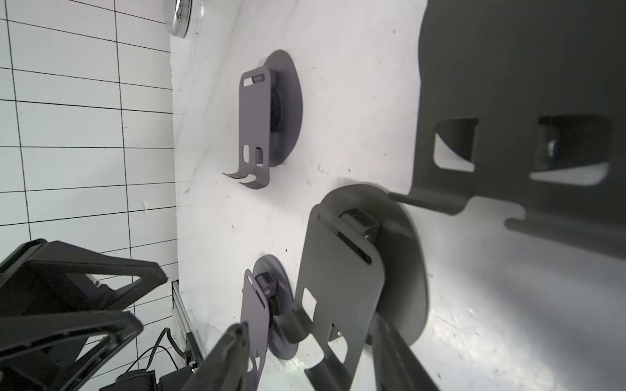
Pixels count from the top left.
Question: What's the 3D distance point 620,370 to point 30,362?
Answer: Approx. 9.7 inches

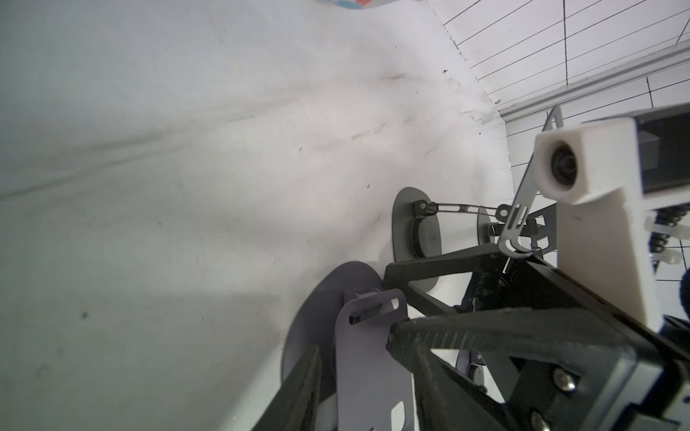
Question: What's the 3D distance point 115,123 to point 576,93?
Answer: Approx. 30.9 inches

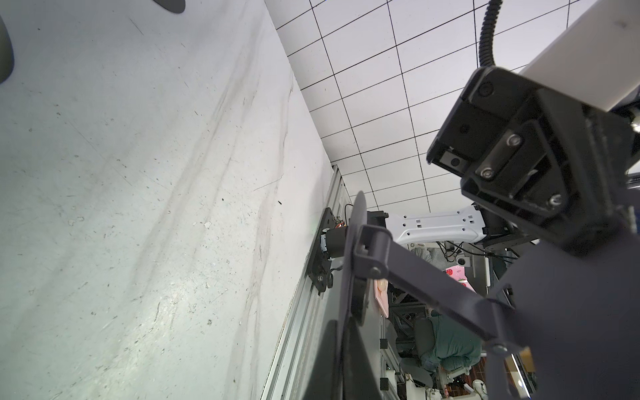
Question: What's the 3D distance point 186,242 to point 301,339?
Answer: Approx. 9.6 inches

